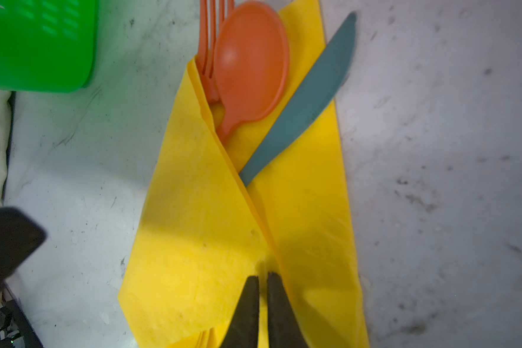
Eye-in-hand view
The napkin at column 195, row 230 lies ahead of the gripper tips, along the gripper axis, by 22mm.
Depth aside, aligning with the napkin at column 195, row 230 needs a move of 35mm left and 12mm up.
